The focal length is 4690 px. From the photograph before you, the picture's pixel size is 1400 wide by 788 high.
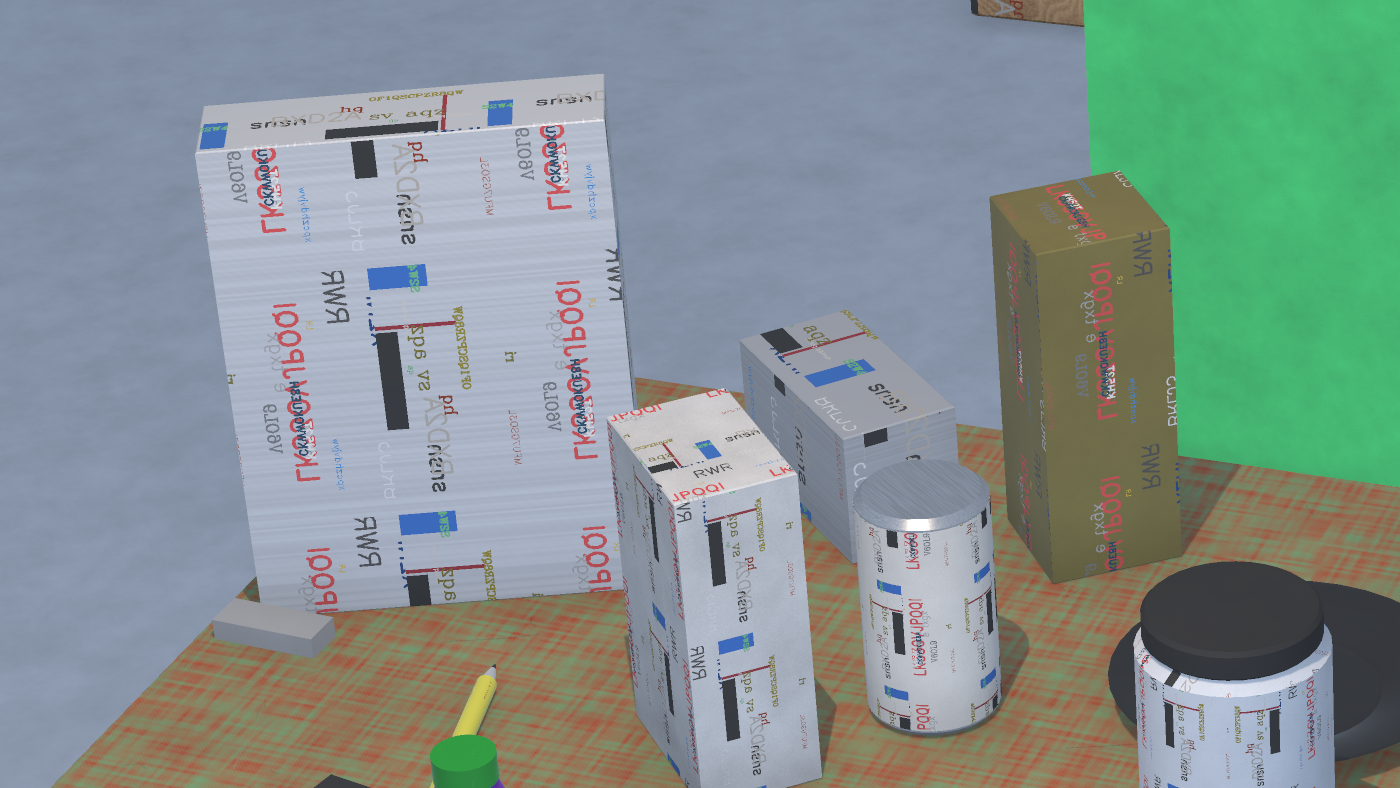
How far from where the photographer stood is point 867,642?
2278mm

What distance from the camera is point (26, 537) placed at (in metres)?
3.910

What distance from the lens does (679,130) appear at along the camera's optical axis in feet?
14.772

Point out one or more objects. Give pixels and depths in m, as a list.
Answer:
- jar [1234,681]: 2.059 m

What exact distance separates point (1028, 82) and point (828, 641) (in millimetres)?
2223

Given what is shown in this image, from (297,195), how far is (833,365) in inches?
12.57

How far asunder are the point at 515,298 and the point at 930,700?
29.3cm

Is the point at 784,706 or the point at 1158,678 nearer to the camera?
the point at 1158,678

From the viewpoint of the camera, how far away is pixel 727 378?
4056 millimetres

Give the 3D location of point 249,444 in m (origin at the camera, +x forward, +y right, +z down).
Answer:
(2.382, -0.229, 0.026)

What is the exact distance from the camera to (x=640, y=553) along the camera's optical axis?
2239 millimetres

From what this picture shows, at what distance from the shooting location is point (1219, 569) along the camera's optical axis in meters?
2.115

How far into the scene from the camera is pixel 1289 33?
3.602 meters

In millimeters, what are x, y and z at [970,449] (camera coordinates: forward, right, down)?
(2529, 146, 30)

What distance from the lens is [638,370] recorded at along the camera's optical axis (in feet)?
13.390

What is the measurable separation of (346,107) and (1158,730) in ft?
1.773

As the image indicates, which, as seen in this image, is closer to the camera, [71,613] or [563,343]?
[563,343]

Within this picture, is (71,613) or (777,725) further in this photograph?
(71,613)
